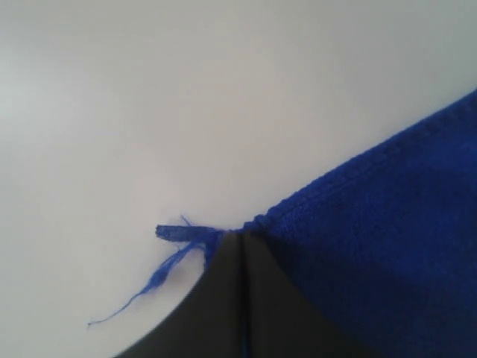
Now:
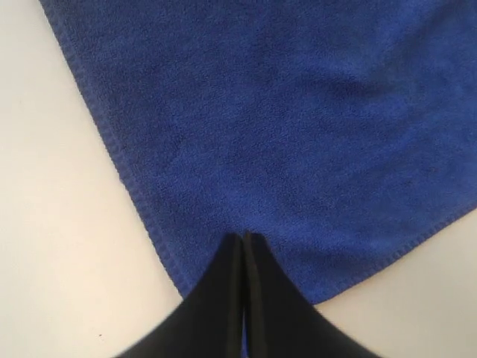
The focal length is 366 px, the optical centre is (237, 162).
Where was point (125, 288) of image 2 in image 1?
out of view
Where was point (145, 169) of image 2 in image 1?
out of view
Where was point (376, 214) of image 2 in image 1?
out of view
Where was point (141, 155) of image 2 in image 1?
out of view
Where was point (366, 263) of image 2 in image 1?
out of view
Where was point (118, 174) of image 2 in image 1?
out of view
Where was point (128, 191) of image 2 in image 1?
out of view
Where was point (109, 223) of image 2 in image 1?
out of view
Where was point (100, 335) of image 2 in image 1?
out of view
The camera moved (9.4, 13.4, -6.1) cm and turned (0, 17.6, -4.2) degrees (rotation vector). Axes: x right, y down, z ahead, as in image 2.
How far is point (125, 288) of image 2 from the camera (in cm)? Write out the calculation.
In image 1: out of view, so can't triangulate
Depth by eye ≈ 19.9 cm
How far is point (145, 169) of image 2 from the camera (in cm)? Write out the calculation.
In image 1: out of view, so can't triangulate
Depth by eye ≈ 20.2 cm
